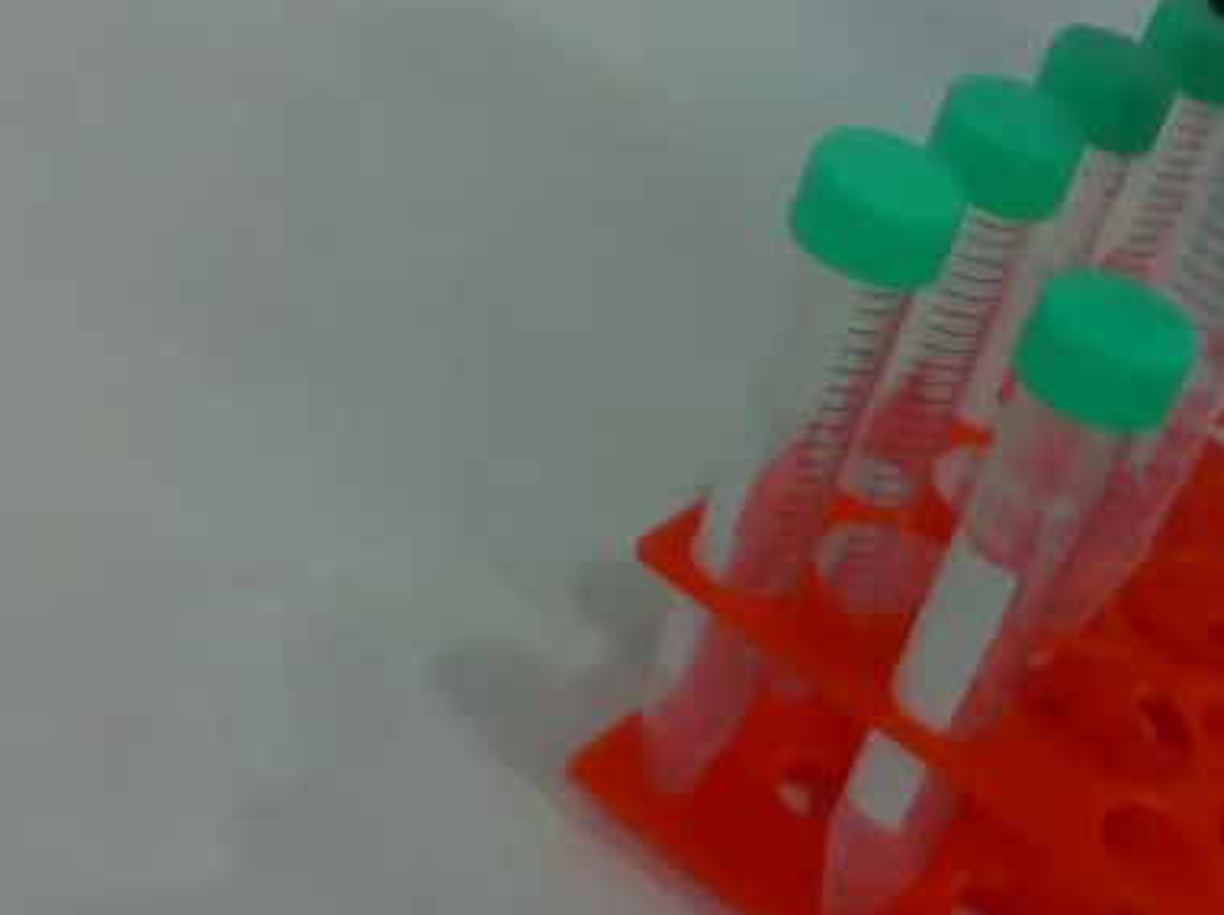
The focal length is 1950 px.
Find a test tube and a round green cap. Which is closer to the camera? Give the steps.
Test tube: at (875, 207), depth ≈ 23.4 cm
Round green cap: at (1103, 78), depth ≈ 29.1 cm
Comparison: 23.4 < 29.1
Closer: test tube
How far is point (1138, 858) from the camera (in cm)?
26.4
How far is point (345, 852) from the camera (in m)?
0.28
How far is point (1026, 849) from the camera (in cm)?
31.6
